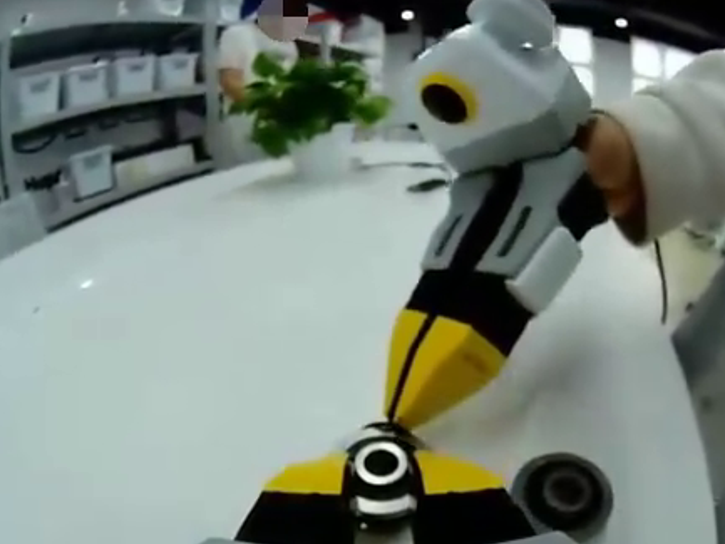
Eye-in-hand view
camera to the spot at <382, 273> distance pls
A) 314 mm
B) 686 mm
A) 314 mm
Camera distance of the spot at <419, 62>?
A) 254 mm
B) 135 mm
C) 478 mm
B) 135 mm
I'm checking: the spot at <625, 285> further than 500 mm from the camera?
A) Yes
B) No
B) No
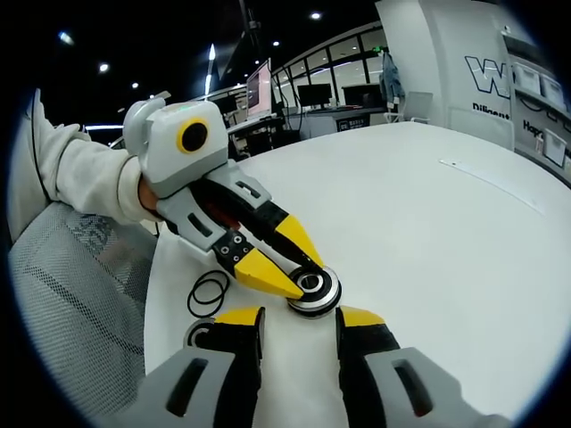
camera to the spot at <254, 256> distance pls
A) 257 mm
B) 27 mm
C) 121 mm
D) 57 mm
C) 121 mm
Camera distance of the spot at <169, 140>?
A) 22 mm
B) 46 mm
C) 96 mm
C) 96 mm
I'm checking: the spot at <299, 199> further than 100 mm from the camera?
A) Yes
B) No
A) Yes
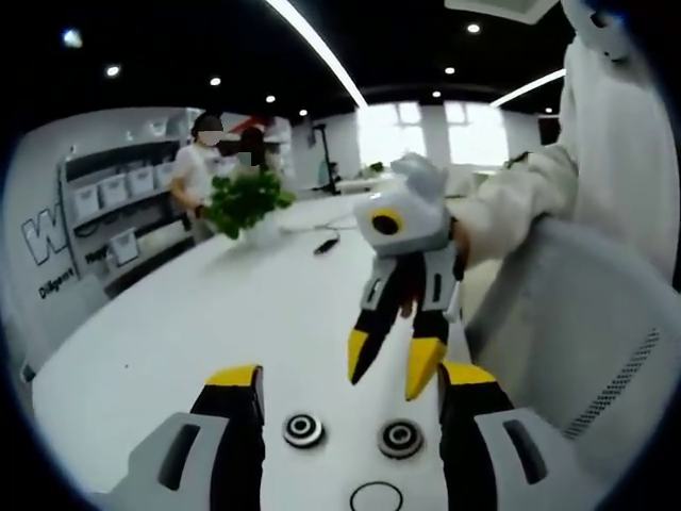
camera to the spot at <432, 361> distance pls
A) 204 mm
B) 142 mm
B) 142 mm
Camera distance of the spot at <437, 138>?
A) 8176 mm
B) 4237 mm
B) 4237 mm
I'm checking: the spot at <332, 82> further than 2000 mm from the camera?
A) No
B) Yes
B) Yes
